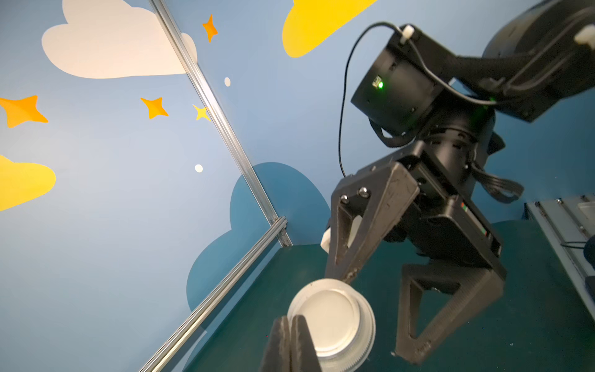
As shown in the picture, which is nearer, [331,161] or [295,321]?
[295,321]

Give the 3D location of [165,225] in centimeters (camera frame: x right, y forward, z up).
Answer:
(-33.5, 54.4, -5.6)

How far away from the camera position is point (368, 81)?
0.566 ft

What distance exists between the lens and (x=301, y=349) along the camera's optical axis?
7.2cm

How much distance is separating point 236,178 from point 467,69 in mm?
649

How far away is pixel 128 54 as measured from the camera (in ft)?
1.725

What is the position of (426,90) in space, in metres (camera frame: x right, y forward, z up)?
(0.103, 0.160, 0.080)

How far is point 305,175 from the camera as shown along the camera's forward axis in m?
0.648

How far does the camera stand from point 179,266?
560mm

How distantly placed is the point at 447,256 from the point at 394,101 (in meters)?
0.119

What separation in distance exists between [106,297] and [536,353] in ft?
2.402

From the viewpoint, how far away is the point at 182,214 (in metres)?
0.577

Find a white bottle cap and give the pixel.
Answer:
(334, 325)

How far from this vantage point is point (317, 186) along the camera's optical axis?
644 millimetres

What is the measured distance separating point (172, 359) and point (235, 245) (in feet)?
0.995

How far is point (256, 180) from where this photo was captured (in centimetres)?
74.7

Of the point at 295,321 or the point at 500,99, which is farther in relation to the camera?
the point at 500,99

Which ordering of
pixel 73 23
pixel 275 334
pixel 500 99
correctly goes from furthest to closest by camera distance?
pixel 73 23
pixel 500 99
pixel 275 334
